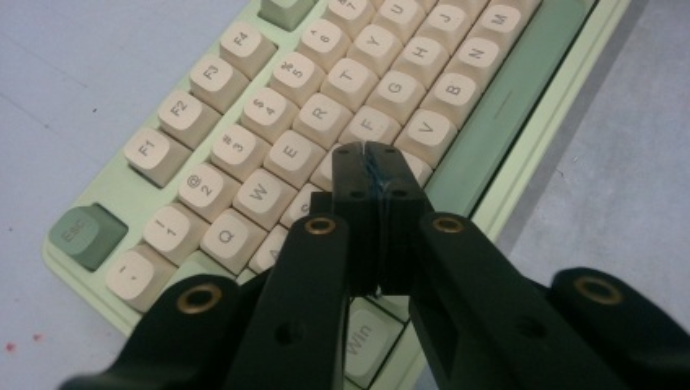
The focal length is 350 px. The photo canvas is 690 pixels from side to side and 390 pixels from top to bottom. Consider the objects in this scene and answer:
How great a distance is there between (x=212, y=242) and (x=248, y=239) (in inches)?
0.48

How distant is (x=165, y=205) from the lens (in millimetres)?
124

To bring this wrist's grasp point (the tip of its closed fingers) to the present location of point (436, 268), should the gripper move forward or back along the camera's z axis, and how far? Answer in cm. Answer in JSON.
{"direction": "back", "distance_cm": 3.8}

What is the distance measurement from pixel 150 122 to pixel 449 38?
0.124 m

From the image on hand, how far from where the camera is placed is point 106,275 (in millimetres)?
118

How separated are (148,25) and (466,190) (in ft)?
0.686

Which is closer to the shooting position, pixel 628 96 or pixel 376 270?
pixel 376 270

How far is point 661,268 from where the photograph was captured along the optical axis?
0.416ft

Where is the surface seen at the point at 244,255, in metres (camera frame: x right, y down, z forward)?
(-0.035, 0.021, 0.121)

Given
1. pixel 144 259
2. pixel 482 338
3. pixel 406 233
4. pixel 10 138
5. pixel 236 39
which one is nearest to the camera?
pixel 482 338

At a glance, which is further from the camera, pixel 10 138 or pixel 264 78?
pixel 10 138

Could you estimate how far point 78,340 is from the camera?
14.9cm

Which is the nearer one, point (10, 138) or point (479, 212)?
point (479, 212)

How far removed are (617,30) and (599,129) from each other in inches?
2.15

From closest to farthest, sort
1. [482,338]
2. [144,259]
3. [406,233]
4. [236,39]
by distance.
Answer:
[482,338] → [406,233] → [144,259] → [236,39]

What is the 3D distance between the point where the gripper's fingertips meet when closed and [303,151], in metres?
0.032

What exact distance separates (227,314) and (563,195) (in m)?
0.136

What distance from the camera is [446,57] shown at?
0.460 ft

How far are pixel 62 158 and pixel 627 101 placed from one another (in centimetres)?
27.3

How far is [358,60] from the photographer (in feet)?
0.464

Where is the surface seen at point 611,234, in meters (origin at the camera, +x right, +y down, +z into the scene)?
(0.101, 0.015, 0.133)

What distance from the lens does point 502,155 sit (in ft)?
0.411

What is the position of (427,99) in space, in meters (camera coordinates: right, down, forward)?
(0.031, -0.036, 0.132)

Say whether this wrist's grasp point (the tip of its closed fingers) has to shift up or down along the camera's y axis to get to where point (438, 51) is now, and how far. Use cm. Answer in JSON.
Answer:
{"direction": "up", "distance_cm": 5.2}

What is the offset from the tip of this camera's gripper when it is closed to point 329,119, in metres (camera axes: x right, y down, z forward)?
(-0.011, -0.024, 0.025)

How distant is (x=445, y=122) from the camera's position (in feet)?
0.413

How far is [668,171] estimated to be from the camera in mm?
138
